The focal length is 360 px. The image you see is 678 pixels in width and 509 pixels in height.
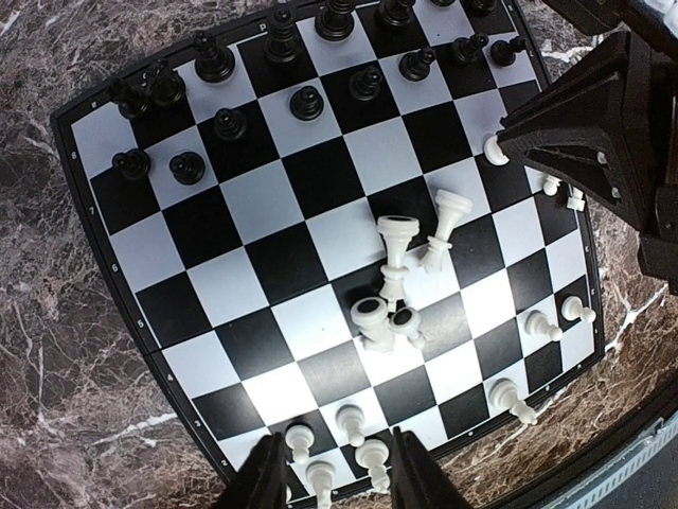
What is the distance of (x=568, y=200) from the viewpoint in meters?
0.18

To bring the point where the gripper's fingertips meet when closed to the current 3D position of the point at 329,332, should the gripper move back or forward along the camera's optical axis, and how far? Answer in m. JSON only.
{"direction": "forward", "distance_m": 0.089}

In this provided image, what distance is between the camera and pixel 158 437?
0.20 m

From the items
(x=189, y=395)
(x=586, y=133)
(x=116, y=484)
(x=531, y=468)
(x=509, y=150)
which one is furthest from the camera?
(x=531, y=468)

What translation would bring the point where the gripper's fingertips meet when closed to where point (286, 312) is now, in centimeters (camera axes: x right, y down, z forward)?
(-2.4, -2.6, 8.5)

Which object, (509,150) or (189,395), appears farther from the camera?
(189,395)

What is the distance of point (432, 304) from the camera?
0.610 ft

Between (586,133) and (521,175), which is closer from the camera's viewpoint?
(586,133)

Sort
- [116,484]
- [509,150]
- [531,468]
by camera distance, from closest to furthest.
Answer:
[509,150], [116,484], [531,468]

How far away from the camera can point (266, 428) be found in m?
0.19

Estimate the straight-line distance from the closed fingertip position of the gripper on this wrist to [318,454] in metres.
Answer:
0.12

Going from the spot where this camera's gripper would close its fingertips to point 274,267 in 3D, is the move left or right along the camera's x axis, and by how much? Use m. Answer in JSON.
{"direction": "left", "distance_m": 0.029}

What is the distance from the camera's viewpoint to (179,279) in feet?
0.55

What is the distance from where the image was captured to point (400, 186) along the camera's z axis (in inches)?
6.87

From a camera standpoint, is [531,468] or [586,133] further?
[531,468]

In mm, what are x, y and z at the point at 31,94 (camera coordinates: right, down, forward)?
(-183, -98, 155)

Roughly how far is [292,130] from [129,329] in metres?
0.13

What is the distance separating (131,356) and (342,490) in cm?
15.5

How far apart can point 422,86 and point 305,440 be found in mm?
197

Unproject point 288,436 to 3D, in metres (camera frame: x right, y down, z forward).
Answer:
(-0.022, 0.099, 0.183)

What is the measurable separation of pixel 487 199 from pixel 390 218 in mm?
60

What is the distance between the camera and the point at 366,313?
0.17 metres

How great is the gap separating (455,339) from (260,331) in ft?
0.35

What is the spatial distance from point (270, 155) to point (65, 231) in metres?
0.13

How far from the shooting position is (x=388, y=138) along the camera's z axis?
0.558ft

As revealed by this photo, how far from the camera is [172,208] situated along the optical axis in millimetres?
163

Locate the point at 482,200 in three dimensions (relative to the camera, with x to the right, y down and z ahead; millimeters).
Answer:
(82, -29, 181)
